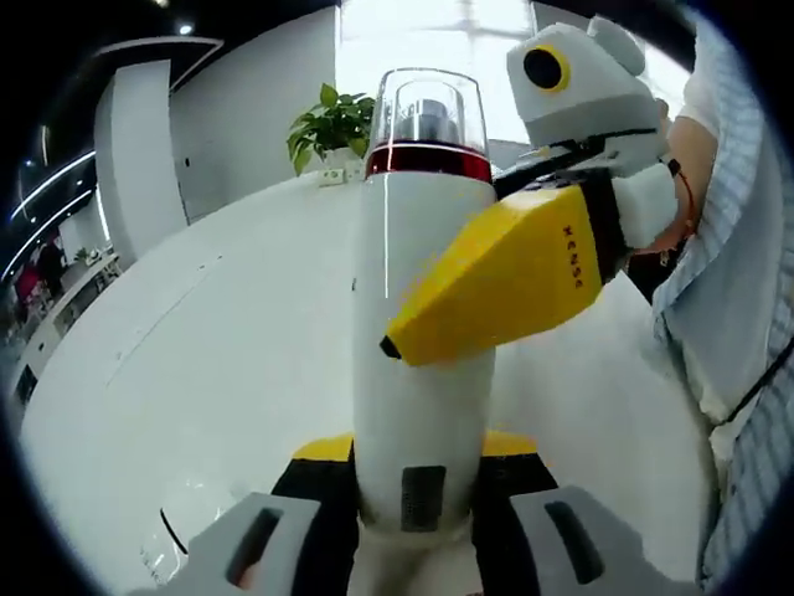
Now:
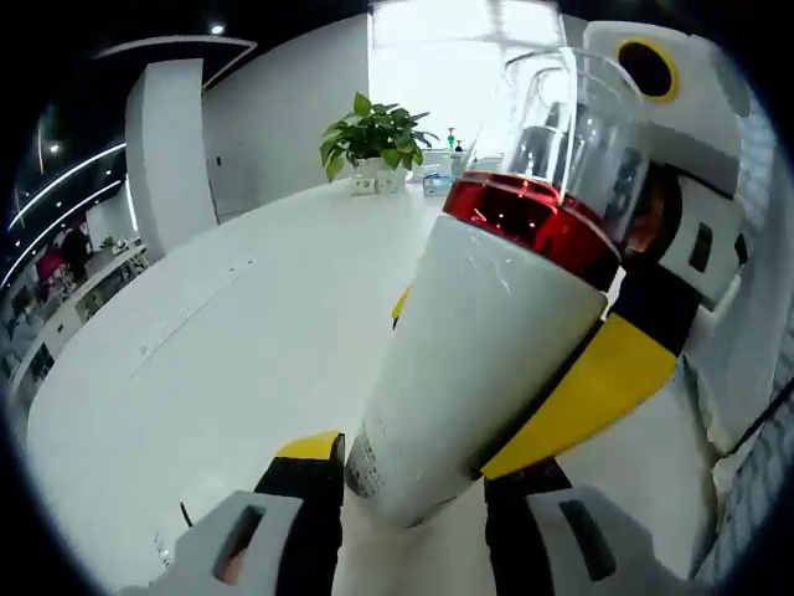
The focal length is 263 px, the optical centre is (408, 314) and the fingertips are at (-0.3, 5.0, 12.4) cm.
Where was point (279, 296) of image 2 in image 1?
[250, 288]
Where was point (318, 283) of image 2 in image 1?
[288, 273]
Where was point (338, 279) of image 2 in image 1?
[308, 268]
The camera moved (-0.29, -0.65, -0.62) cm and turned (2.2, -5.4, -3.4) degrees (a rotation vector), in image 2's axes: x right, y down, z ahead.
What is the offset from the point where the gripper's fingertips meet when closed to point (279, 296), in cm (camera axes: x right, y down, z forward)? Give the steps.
Match in image 1: (250, 288)
Lens distortion: too large to triangulate
Depth by eye ≈ 27.8 cm
Right of the camera ≈ -14.9 cm
Down from the camera ≈ -2.1 cm
From the fingertips = (right, down, depth) − fingertips = (-14.9, -2.1, 27.8) − (-0.3, 5.0, 12.4) = (-14.6, -7.1, 15.4) cm
Would the fingertips close on that exact spot? no
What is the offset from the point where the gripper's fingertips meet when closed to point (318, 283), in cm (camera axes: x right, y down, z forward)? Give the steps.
Match in image 1: (288, 273)
Lens distortion: small
Corrected for the turn = (288, 273) rotated by (-2.2, 5.4, 3.4) degrees = (320, 279)
Parallax in y = 279 − 283 = -4 px, too small to triangulate
Depth by eye ≈ 29.5 cm
Right of the camera ≈ -10.6 cm
Down from the camera ≈ -3.6 cm
From the fingertips = (right, down, depth) − fingertips = (-10.6, -3.6, 29.5) − (-0.3, 5.0, 12.4) = (-10.3, -8.6, 17.1) cm
Would the fingertips close on that exact spot? no
